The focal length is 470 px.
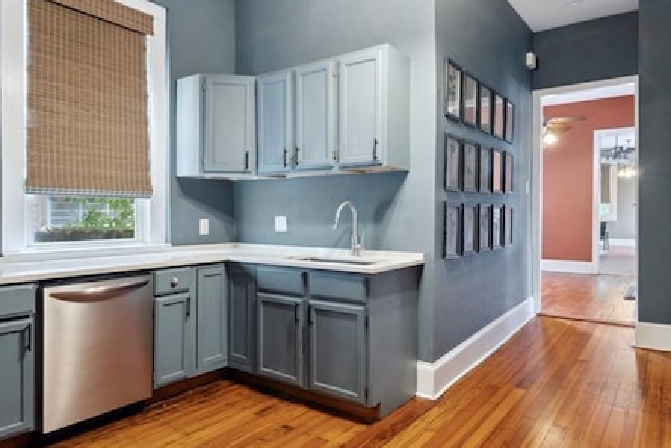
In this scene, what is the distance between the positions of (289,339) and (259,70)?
2.24 meters

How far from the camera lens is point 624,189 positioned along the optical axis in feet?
50.8

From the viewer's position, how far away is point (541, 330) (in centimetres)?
452

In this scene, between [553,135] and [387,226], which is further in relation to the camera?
[553,135]

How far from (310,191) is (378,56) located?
1.12 metres

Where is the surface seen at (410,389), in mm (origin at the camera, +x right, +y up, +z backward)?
(469, -1041, -2922)

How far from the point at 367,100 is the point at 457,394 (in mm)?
1942

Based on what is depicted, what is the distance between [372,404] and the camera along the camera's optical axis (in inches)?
101

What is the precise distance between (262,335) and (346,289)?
74 centimetres

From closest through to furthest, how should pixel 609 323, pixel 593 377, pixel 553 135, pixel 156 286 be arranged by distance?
pixel 156 286, pixel 593 377, pixel 609 323, pixel 553 135

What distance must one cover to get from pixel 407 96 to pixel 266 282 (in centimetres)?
150

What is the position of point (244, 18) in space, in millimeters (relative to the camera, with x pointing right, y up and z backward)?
(-779, 1741, -3973)

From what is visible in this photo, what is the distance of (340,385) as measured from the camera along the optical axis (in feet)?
8.64

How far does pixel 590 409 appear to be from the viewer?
2.78 meters

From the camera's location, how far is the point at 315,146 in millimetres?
3082

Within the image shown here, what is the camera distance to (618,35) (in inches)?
181

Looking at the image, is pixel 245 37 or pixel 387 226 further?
pixel 245 37

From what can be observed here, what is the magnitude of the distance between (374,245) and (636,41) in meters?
3.49

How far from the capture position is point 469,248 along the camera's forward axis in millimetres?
3397

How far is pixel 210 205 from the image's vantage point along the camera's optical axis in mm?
3818

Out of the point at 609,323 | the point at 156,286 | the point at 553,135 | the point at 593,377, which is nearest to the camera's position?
the point at 156,286

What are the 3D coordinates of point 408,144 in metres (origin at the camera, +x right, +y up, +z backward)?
(0.47, 0.51, -3.02)
